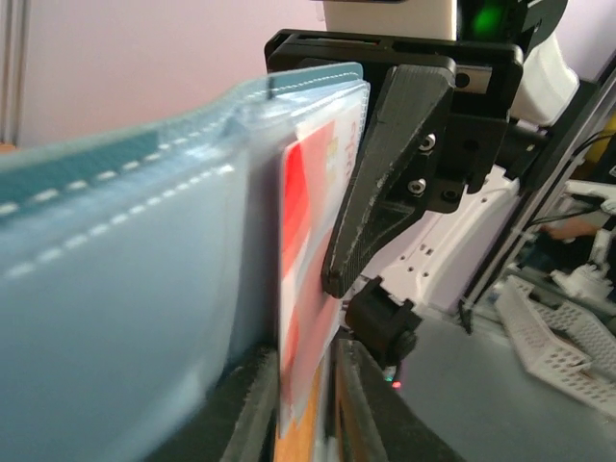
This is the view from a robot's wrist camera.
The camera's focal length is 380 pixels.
Prompt: camera-to-pixel column 466, row 197 minus camera-to-pixel column 349, row 155, in inches? Number only.
Response: 13.0

Prompt: Would you say pixel column 384, row 300 is behind the card holder near column 125, row 289, depth-wise, from the camera's view? Return a boolean.
Response: true

Prompt: Does pixel column 474, row 114 or pixel column 203, row 167 sit farther from the camera?
Response: pixel column 474, row 114

Prompt: What is the distance between the camera and pixel column 380, row 236, in inches? Number only.
Response: 5.4

Prompt: Is pixel column 420, row 27 at less than 4 in from the camera? Return a boolean.
Response: false

